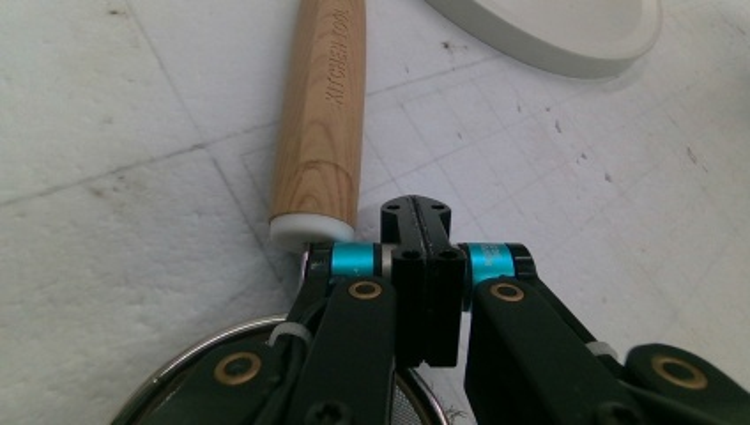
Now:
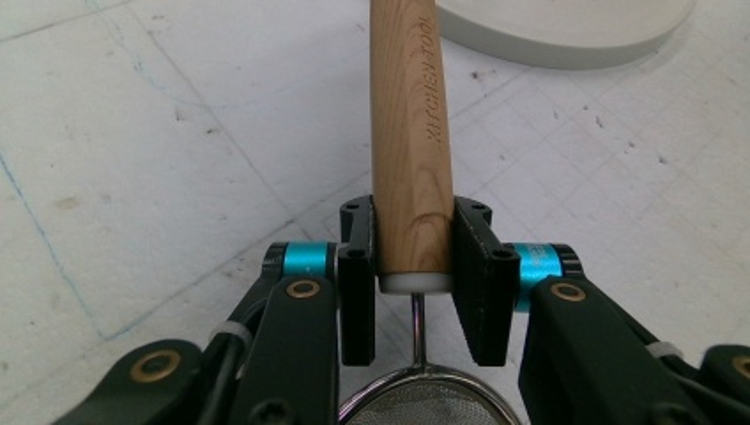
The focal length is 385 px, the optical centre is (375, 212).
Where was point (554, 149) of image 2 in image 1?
[512, 141]
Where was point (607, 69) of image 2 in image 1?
[573, 79]
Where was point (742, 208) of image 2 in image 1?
[667, 238]
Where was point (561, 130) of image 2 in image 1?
[522, 124]
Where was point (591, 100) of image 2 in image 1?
[554, 103]
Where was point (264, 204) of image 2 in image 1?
[168, 117]
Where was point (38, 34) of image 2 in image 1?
out of view
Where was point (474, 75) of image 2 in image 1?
[446, 45]
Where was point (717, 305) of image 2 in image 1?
[635, 326]
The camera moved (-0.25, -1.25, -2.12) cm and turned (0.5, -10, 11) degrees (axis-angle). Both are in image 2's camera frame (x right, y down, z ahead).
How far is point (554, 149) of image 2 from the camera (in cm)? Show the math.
In image 1: (512, 141)
Lens distortion: small
Corrected for the turn = (512, 141) rotated by (-0.5, 10, -11) degrees = (575, 105)
Disparity in y = 105 - 149 = -44 px
Pixels from centre = 105 - 212 = -107 px
Depth = (focal length × move down - pixels from centre × move ahead) / disparity = (385 × (-1.25) - (-107) × (-2.12)) / (-44) = (-481.25 - 226.84) / (-44) = -708.09 / (-44) = 16.1 cm
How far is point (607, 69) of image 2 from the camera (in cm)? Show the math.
In image 1: (573, 79)
Lens distortion: small
Corrected for the turn = (573, 79) rotated by (-0.5, 10, -11) degrees = (632, 23)
Disparity in y = 23 - 69 = -46 px
Pixels from centre = 23 - 212 = -189 px
Depth = (focal length × move down - pixels from centre × move ahead) / disparity = (385 × (-1.25) - (-189) × (-2.12)) / (-46) = (-481.25 - 400.68) / (-46) = -881.93 / (-46) = 19.2 cm
